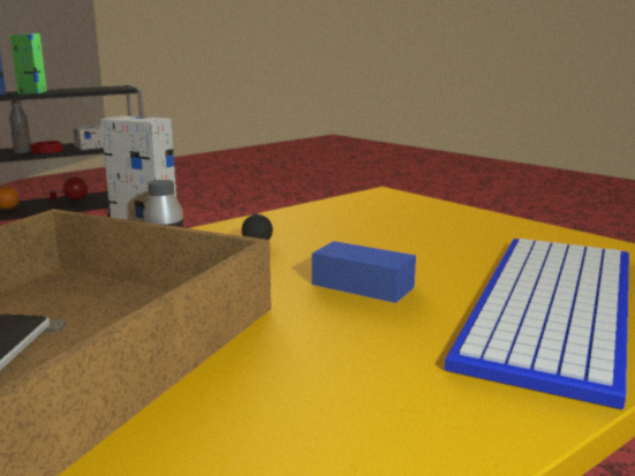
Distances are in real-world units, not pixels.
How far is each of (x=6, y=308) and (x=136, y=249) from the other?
150 mm

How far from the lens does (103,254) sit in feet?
2.381

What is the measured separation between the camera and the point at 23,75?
1778 mm

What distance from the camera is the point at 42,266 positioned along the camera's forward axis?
735 mm

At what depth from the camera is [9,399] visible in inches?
14.01

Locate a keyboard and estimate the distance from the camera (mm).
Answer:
(551, 323), 596 mm

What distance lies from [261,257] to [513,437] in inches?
11.04

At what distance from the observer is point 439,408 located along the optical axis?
48.9cm

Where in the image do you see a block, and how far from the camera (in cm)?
(363,271), 68.7 cm

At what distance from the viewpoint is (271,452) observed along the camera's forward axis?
431 mm

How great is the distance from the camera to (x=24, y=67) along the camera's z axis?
5.814 ft

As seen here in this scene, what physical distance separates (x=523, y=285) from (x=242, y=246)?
0.294m

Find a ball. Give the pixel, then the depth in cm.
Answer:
(257, 227), 83.4 cm

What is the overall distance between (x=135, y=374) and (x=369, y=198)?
0.702 meters

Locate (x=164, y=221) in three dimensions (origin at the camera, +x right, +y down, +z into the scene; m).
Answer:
(-0.177, -0.019, 0.723)

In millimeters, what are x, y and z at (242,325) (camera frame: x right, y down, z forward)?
(-72, 84, 607)

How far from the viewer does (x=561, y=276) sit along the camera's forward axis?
710mm
